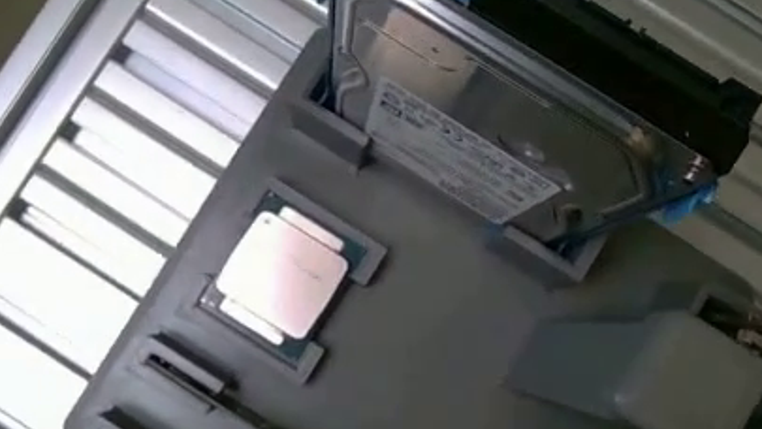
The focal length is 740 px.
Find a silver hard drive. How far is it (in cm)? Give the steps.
Pixel: (454, 100)
Opposite edges: (334, 25), (633, 214)
Span in pixels = sqrt((633 - 334)^2 + (214 - 25)^2) = 354 px
Real span ≈ 9.6 cm
Distance from the camera = focal length * real span / span in pixels = 740 * 9.6 / 354 = 20.1 cm
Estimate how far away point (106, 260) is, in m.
0.317
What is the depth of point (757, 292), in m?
0.316
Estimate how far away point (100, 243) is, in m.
0.316
